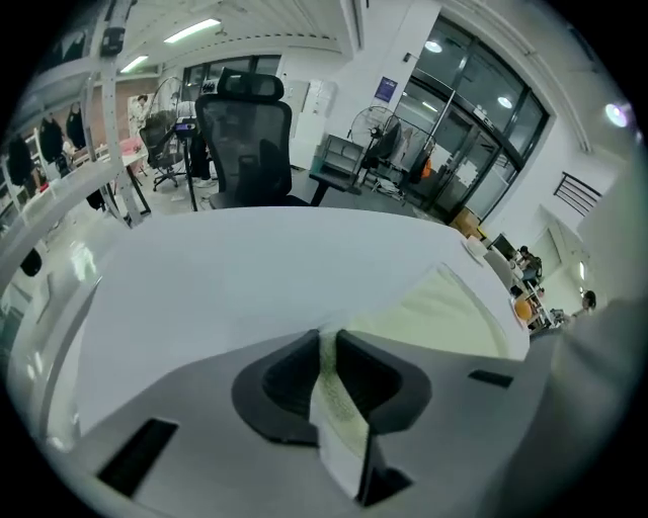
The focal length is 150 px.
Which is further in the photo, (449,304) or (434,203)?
(434,203)

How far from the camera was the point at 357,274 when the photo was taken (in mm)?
223

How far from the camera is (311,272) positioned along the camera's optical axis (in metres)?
0.201

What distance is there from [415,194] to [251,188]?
11.533 feet

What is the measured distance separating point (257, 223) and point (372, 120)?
3.102m

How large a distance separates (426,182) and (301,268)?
3795mm

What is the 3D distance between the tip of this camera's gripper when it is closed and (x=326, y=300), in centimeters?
7.0

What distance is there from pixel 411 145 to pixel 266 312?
360.3 cm

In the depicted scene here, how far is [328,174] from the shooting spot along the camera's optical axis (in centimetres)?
267.1

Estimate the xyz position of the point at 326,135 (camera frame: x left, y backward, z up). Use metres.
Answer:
(-0.045, -2.311, 2.230)

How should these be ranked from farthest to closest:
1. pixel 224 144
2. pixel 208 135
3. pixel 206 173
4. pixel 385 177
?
1. pixel 385 177
2. pixel 206 173
3. pixel 224 144
4. pixel 208 135

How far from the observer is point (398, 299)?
0.209m

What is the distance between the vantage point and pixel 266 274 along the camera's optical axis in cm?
18.0

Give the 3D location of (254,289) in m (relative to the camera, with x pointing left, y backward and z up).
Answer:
(0.078, -0.162, -0.036)

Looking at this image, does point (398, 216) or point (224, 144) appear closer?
point (398, 216)

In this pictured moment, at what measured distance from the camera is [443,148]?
7.186ft

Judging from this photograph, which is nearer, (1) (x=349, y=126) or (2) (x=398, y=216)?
(2) (x=398, y=216)

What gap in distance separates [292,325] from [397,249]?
10.13 inches

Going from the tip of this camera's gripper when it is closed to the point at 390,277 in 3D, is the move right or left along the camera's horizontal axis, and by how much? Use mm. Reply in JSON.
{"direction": "right", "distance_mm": 101}

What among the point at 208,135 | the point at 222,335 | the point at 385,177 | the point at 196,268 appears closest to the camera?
the point at 222,335

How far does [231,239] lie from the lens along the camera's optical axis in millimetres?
198

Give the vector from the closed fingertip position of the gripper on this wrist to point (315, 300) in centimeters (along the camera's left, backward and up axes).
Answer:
(1.8, -6.6, 0.3)

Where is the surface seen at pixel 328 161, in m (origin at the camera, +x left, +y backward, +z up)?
(-0.088, -2.690, 1.902)

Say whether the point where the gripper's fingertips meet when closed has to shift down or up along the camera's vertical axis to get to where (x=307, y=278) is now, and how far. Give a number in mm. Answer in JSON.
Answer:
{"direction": "up", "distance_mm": 27}

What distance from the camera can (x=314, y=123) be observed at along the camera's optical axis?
2050mm

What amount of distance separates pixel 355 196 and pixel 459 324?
246.5 centimetres

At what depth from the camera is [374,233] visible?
31.4 cm
